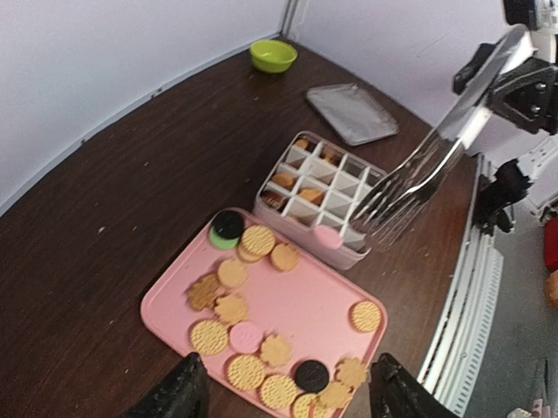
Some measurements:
[request] If the gripper must avoid moving toward the pale pink round cookie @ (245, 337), should it shift right or left in the camera image?
(a) left
(b) right
[reply] b
[request] Suppose a hand presses on the camera-view left side of the pale pink round cookie and shoves it sideways; will the pale pink round cookie go toward the gripper or away from the gripper?
(a) away from the gripper
(b) toward the gripper
[reply] b
